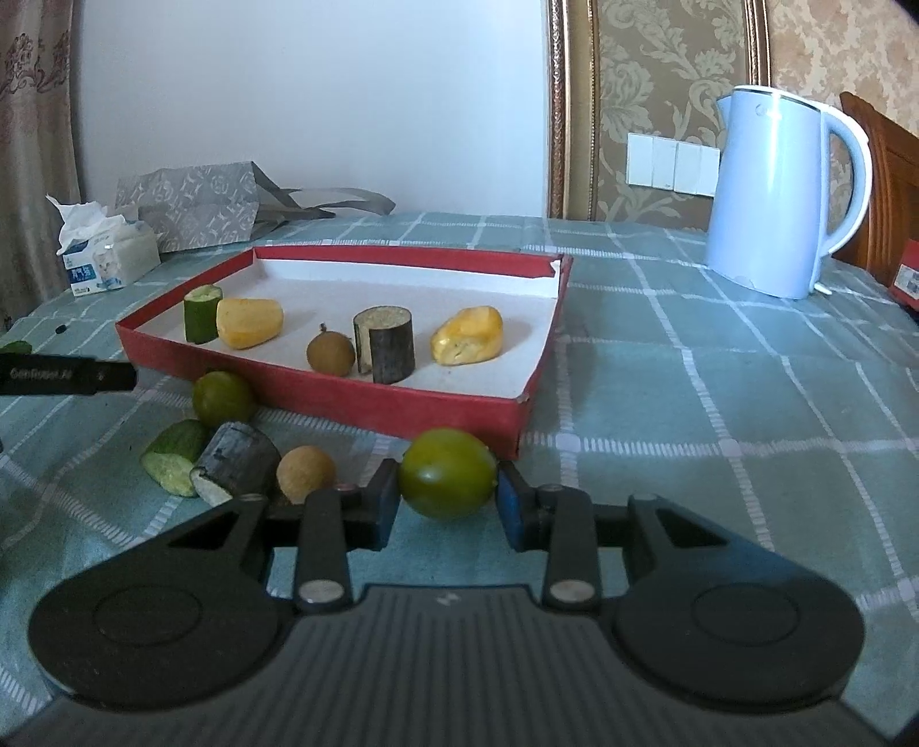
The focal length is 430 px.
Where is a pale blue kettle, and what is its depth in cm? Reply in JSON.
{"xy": [770, 242], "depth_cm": 35.5}
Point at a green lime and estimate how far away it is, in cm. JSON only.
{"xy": [448, 473], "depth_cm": 12.8}
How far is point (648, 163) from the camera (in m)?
0.602
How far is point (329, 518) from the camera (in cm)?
8.0
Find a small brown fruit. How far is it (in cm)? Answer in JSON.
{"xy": [330, 351], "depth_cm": 24.3}
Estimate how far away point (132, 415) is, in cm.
22.7
